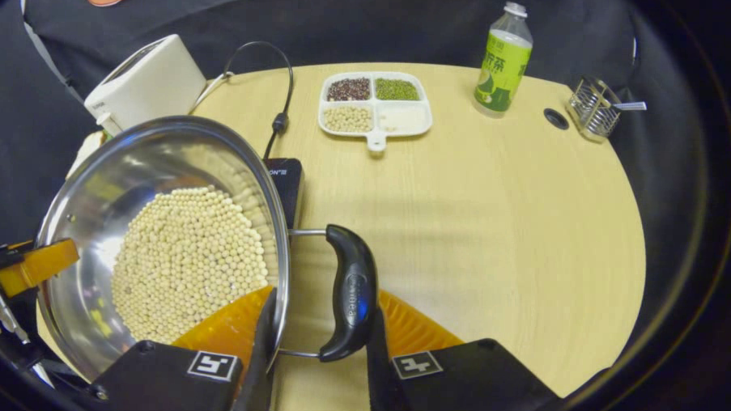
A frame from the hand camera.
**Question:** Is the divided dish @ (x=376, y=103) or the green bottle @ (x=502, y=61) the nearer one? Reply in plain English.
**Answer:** Checking the divided dish @ (x=376, y=103) against the green bottle @ (x=502, y=61), the one with less depth is the green bottle.

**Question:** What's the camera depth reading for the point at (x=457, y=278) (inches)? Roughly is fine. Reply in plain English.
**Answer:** The range from the camera to the point at (x=457, y=278) is 10 in.

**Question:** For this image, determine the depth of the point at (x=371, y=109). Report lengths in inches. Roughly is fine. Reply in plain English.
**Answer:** The distance between the camera and the point at (x=371, y=109) comes out to 14 in.

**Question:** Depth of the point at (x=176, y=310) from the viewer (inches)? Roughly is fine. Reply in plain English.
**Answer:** As far as I can tell, the point at (x=176, y=310) is 6 in from the camera.

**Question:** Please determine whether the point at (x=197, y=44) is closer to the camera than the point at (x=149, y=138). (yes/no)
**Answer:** No

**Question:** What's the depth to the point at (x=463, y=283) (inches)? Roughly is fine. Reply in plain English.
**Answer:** The camera is separated from the point at (x=463, y=283) by 10 in.

